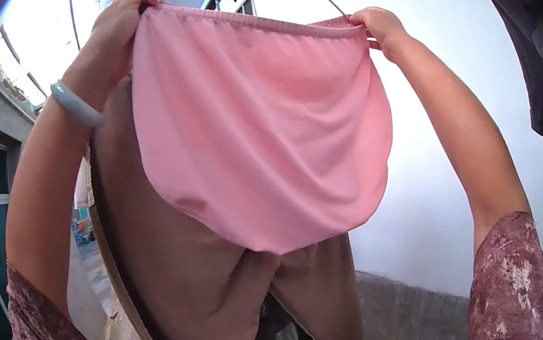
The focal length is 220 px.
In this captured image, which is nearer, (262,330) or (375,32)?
(375,32)

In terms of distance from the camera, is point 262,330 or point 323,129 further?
point 262,330

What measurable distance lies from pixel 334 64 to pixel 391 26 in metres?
0.108

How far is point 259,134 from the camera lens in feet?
0.694

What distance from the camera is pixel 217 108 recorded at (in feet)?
0.620

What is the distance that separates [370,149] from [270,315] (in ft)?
3.051

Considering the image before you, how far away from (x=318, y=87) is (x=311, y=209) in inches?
5.59

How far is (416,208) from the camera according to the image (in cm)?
57.6

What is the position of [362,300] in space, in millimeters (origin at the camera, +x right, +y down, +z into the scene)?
(384, 554, 772)

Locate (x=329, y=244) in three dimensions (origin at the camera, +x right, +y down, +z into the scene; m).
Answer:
(0.128, 0.165, 0.459)

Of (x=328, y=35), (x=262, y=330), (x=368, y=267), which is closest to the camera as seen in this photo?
(x=328, y=35)

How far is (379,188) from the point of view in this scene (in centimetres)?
28.3

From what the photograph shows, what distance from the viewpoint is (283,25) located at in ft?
0.661

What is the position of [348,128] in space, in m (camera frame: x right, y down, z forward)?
(0.100, -0.056, 0.278)

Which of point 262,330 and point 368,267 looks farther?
point 262,330

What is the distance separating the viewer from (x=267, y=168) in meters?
0.215

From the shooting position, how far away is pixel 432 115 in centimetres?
20.1

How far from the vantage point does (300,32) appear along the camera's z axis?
216mm

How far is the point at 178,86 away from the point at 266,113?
0.090 m

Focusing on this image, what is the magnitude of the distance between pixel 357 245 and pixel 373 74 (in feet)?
2.186

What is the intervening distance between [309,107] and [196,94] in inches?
4.97

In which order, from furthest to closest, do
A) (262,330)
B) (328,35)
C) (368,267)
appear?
(262,330) > (368,267) > (328,35)

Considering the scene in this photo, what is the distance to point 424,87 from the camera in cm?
19.9
